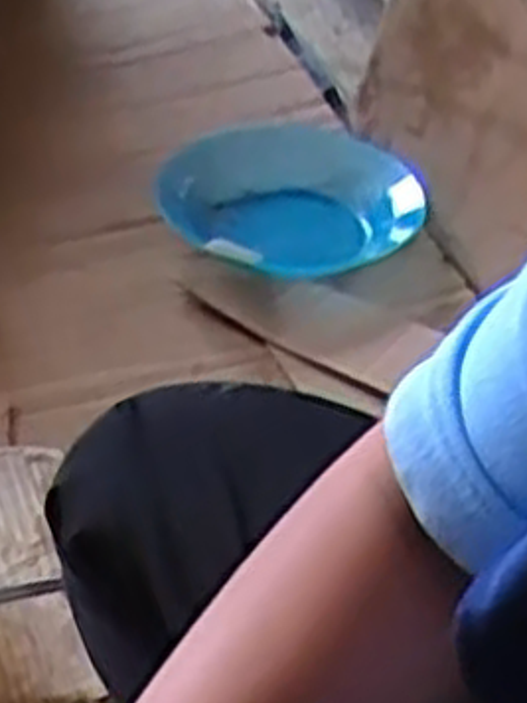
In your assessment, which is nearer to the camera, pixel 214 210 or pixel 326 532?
pixel 326 532

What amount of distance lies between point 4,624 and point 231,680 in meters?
0.379

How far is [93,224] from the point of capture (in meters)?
1.139

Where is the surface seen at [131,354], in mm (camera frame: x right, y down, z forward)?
(-101, 2, 1037)

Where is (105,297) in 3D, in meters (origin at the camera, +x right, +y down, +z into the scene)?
(-0.127, -0.043, 1.093)

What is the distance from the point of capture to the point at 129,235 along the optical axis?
113.7 centimetres

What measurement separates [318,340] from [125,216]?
212 mm

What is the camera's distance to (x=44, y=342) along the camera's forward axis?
103.8cm

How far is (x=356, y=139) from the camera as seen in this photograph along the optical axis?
47.95 inches

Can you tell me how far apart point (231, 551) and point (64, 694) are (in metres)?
0.167

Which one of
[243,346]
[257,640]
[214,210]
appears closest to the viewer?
[257,640]

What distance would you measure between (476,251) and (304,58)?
35.6 cm

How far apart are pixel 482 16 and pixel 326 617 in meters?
0.802

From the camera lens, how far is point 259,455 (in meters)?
0.626

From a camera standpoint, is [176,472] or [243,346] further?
[243,346]

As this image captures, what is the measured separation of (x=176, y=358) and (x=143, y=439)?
39.5 centimetres

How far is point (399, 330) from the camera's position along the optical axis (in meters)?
1.072

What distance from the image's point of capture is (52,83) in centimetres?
127.2

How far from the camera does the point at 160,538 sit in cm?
59.7

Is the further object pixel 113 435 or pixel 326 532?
pixel 113 435

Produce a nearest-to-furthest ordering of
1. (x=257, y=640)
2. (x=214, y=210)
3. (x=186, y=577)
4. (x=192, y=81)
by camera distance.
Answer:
(x=257, y=640) < (x=186, y=577) < (x=214, y=210) < (x=192, y=81)

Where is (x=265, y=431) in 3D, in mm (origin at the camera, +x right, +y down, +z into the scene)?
(1, 37, 637)

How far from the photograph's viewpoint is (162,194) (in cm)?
114.8
